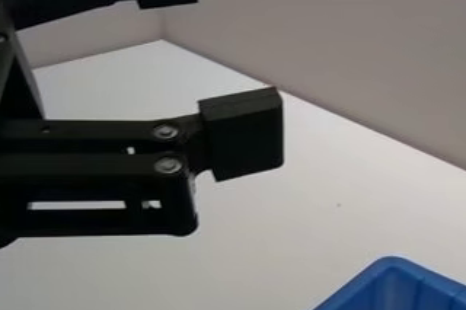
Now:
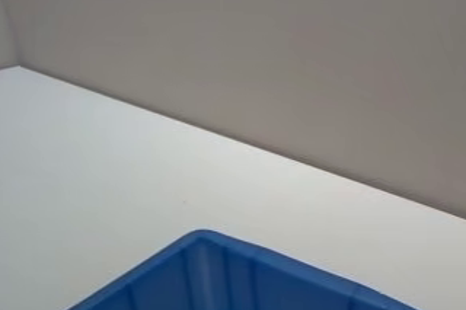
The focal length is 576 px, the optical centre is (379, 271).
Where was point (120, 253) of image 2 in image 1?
[279, 260]
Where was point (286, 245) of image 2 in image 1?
[452, 265]
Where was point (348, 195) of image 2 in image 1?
out of view
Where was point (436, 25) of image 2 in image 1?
out of view
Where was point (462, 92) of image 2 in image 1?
out of view
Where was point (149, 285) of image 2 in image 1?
out of view
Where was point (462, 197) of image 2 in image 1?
out of view
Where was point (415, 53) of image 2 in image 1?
out of view
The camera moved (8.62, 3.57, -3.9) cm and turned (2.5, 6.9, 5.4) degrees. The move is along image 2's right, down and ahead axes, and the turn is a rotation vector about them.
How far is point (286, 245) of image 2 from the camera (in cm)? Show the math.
Match in image 1: (452, 265)
Lens distortion: small
Without the rotation = (452, 265) rotated by (-2.5, -6.9, -5.4) degrees = (383, 287)
Shift in x = 383 - 286 = 97 px
Pixels from centre = 383 - 379 = 4 px
Depth = (focal length × move right - pixels from centre × move ahead) / shift = (576 × 8.62 - 4 × (-3.9)) / 97 = (4965.12 - (-15.6)) / 97 = 4980.72 / 97 = 51.3 cm
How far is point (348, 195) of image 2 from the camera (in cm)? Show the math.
Match in image 1: out of view, so can't triangulate
Estimated depth ≈ 59.1 cm
